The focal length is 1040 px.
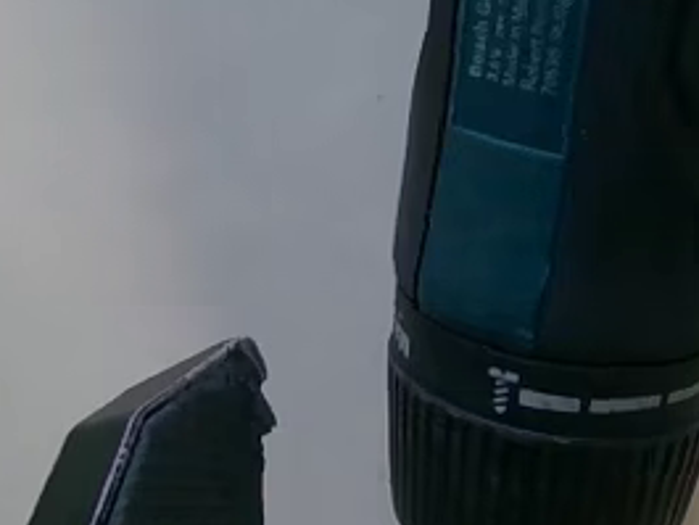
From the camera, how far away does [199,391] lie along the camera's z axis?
0.327 feet

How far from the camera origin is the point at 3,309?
0.18m

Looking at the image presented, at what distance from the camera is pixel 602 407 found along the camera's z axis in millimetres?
109

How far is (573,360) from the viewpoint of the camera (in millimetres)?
107

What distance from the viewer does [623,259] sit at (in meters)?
0.10

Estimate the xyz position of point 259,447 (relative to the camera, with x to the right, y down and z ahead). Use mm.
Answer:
(-10, 20, 114)

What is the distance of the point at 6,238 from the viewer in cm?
17.9

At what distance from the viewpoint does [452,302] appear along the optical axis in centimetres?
11.1

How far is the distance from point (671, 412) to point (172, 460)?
0.182 ft

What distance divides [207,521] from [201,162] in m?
0.08

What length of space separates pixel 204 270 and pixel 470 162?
70 millimetres

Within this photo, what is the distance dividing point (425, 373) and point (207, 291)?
2.36 inches

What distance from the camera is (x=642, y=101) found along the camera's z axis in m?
0.10

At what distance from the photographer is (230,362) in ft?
0.37

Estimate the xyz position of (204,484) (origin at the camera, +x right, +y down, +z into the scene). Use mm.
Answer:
(-13, 20, 93)

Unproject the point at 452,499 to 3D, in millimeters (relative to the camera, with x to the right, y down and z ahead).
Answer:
(12, 27, 118)
